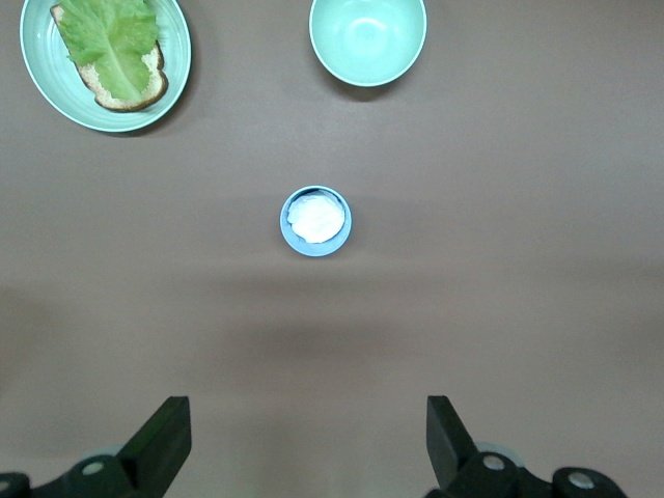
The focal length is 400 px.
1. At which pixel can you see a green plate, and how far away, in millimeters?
column 177, row 47, 497 millimeters
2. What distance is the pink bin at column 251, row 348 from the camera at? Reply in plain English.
I don't see a pink bin.
